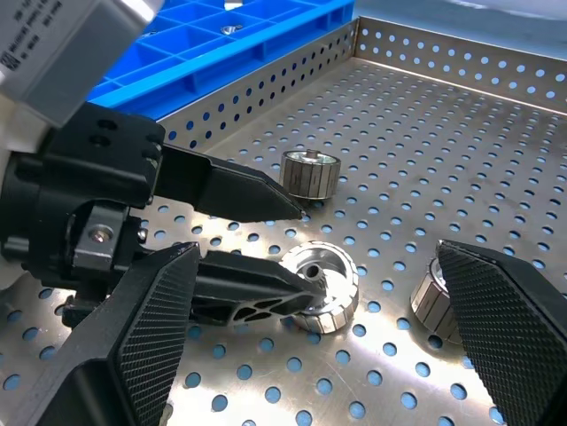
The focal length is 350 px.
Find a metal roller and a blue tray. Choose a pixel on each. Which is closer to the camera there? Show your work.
Metal roller: pixel (310, 172), depth ≈ 22.6 cm
Blue tray: pixel (188, 35), depth ≈ 35.8 cm
Compare the depths: 22.6 < 35.8
Closer to the camera: metal roller
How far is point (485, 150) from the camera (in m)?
0.293
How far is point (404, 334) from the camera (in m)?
0.179
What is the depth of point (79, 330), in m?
0.062
